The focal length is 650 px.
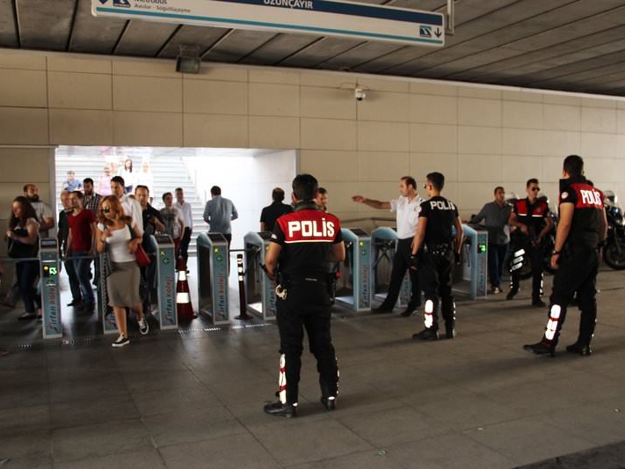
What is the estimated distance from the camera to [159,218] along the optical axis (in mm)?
8922

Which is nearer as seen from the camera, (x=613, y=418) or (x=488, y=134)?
(x=613, y=418)

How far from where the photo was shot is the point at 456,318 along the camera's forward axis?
814 cm

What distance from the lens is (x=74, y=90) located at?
961 cm

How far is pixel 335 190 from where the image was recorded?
1146 centimetres

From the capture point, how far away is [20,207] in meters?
7.55

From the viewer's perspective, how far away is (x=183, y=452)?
13.3 feet

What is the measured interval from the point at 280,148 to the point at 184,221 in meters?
2.04

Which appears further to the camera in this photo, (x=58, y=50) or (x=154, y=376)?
(x=58, y=50)

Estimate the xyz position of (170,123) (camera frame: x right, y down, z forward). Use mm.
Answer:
(-2235, -1738, 10210)

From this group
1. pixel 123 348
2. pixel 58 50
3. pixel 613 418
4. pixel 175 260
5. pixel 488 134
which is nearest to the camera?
pixel 613 418

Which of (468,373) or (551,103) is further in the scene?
(551,103)

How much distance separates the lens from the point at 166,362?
245 inches

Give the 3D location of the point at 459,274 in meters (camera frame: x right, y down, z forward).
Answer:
(2.31, 0.64, 10.26)

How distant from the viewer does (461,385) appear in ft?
17.7

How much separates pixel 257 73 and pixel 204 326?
4753 mm

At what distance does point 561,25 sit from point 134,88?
20.2 feet

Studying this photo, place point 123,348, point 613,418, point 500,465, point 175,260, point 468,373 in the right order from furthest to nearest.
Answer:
point 175,260, point 123,348, point 468,373, point 613,418, point 500,465

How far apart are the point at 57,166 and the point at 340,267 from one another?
42.6ft

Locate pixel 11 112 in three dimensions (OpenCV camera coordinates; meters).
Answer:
(-4.31, -1.75, 9.32)

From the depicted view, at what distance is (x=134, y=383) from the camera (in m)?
5.57

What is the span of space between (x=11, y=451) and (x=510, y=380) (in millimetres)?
3852

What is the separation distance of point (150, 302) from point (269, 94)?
414 cm
